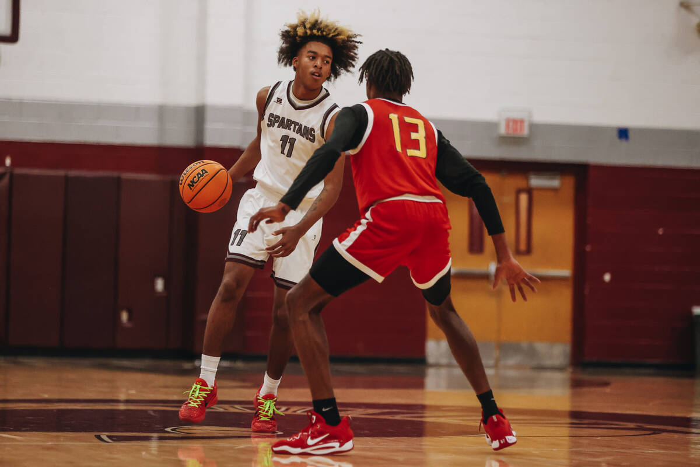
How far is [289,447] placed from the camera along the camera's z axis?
6492mm

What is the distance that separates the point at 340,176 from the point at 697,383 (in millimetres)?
8925

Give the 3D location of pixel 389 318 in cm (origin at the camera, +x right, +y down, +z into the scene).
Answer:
(44, 94, 1792)

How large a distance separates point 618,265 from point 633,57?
2.37m

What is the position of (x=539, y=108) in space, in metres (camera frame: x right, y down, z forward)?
(2.14, -1.41, 18.31)

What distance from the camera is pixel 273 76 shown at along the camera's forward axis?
17406mm

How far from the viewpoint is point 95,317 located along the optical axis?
16875 millimetres

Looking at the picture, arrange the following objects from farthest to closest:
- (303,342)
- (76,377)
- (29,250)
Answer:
(29,250) → (76,377) → (303,342)

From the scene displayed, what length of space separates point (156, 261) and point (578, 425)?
28.2 feet

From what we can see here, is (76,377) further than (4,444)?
Yes

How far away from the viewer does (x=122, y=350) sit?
17125 mm

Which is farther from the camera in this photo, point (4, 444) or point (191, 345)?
point (191, 345)

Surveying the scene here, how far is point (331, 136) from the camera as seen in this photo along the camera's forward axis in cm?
653

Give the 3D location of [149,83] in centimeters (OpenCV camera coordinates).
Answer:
(-215, -160, 1737)

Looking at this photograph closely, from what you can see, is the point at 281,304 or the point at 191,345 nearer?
the point at 281,304

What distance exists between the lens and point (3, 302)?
16.6 metres

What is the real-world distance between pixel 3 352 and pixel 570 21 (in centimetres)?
725

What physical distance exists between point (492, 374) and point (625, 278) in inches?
108

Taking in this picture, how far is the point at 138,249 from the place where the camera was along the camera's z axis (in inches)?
673

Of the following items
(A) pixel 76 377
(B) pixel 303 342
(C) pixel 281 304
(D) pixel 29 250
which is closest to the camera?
(B) pixel 303 342

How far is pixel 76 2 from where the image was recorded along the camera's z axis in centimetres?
1714

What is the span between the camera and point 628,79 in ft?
60.5

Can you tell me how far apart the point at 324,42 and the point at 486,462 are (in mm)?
2743
